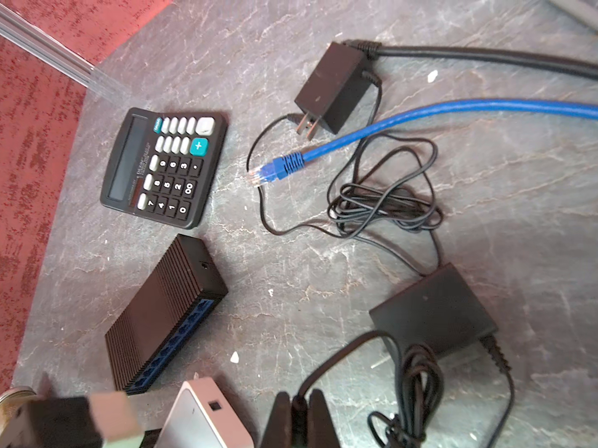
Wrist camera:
### Find the blue plug and give the pixel.
(275,168)

### Where in the image can you see a switch?
(157,314)

### At which pixel can you see the calculator, and how far away, in centimetres?
(164,166), 31.3 centimetres

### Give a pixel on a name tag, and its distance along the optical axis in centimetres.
no name tag visible

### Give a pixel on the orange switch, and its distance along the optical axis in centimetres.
can't see any orange switch

### Give a pixel on a black adapter, and its distance along the optical axis in centimetres.
(433,310), 13.9 centimetres

